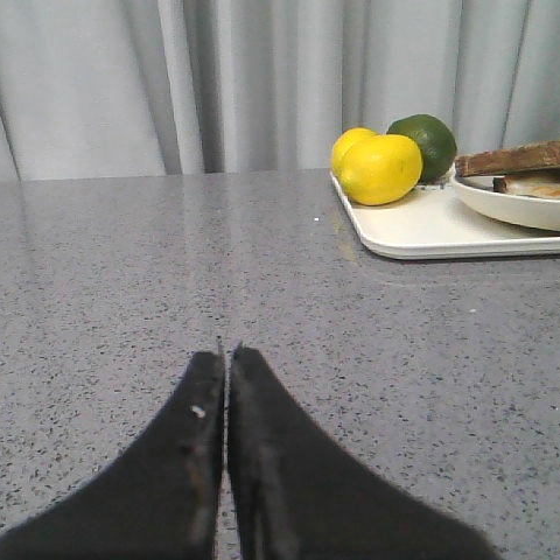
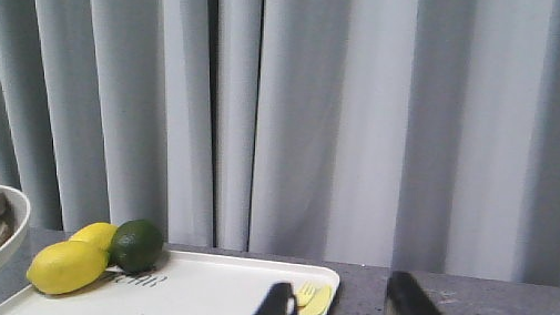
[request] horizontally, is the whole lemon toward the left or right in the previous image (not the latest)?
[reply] Right
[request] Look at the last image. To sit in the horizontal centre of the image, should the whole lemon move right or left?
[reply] Right
